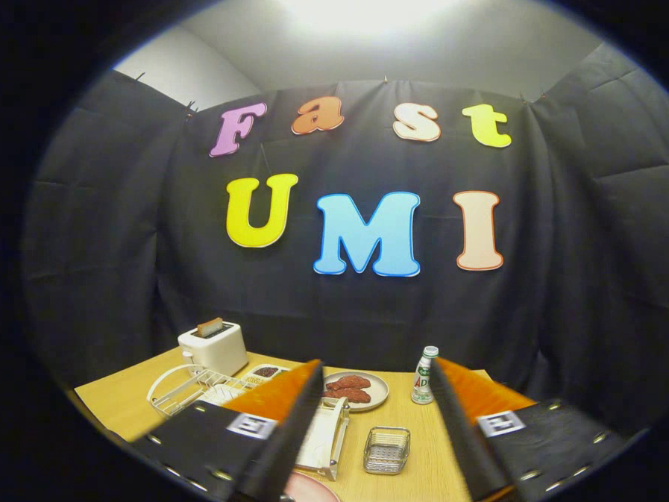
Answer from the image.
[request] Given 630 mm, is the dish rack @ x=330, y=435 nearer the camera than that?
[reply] yes
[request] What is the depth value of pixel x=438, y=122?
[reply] ~752 mm
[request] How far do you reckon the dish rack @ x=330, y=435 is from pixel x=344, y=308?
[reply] ~461 mm
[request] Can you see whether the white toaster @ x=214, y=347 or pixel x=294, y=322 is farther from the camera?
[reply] pixel x=294, y=322
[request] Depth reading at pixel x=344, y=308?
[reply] ~768 mm
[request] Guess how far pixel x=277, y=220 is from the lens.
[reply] ~841 mm
